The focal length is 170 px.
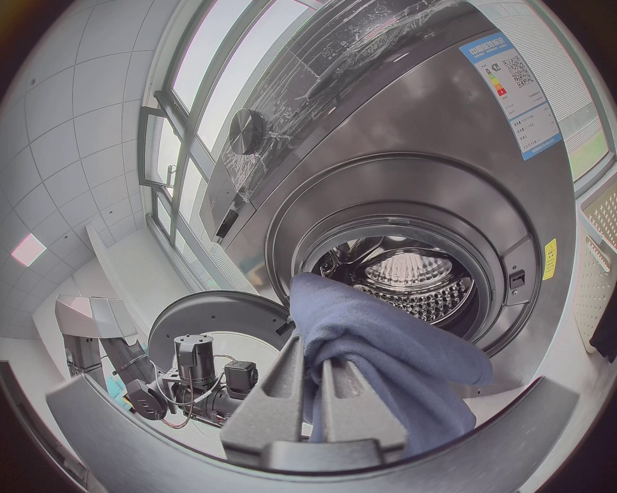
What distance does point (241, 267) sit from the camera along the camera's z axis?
15.25 inches

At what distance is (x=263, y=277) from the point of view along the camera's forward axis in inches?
14.02

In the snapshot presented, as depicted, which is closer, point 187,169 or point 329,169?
point 329,169

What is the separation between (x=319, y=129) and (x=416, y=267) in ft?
1.661

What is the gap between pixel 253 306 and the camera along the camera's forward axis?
0.317 m

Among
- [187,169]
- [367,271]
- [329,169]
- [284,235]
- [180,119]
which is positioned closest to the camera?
[329,169]

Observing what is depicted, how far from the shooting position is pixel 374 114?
0.381 feet

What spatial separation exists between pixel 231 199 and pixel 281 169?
11.7cm

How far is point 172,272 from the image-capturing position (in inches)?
115.74

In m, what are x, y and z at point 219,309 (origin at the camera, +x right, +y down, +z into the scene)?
(-0.180, 0.128, 0.298)

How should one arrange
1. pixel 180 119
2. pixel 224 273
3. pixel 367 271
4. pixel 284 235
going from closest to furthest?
pixel 284 235, pixel 367 271, pixel 180 119, pixel 224 273

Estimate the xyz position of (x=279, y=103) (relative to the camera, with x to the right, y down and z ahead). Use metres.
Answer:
(-0.031, -0.154, 0.143)

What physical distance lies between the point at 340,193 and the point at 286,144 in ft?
0.270

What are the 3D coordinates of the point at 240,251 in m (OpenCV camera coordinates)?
(-0.147, 0.011, 0.344)

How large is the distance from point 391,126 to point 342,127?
0.044 meters

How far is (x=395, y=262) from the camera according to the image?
0.517m

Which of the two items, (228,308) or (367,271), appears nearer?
(228,308)

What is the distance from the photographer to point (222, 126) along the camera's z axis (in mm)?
1104

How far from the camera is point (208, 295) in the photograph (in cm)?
30.7

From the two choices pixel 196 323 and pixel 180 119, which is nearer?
pixel 196 323

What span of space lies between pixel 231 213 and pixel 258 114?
0.570 ft

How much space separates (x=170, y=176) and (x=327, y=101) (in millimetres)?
2525

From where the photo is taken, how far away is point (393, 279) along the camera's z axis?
21.03 inches
